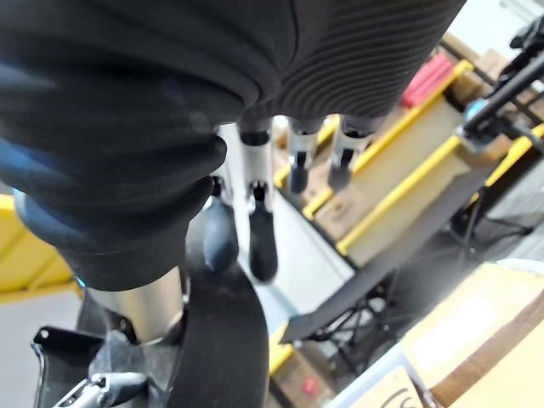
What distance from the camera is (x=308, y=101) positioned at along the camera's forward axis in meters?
0.088

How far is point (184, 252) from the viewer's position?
0.082 meters

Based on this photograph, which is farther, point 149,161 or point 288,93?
point 288,93

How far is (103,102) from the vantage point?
0.042m

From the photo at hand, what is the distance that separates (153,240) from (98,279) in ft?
0.076

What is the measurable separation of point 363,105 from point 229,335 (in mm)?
105

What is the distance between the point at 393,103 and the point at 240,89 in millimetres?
66

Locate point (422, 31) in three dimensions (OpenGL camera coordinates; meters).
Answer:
(0.038, 0.044, -0.062)

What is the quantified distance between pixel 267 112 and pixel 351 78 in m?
0.036

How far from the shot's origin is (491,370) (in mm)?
237

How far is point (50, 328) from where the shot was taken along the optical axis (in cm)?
18.5

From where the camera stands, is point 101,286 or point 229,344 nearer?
point 101,286

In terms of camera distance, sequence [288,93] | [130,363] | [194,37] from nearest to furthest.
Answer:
[194,37] → [288,93] → [130,363]

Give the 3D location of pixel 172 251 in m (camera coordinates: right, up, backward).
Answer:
(-0.027, -0.011, -0.076)

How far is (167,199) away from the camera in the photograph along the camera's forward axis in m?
0.063

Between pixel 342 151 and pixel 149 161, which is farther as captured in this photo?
pixel 342 151

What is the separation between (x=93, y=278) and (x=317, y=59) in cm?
8.5

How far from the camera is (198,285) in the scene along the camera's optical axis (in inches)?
4.53

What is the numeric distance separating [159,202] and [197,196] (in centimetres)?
1.2

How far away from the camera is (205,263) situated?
12.9cm

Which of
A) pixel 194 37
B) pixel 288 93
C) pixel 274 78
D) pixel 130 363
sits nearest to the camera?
pixel 194 37

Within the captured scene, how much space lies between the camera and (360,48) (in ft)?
0.209

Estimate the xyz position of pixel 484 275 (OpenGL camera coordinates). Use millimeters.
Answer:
(322, -89, -377)
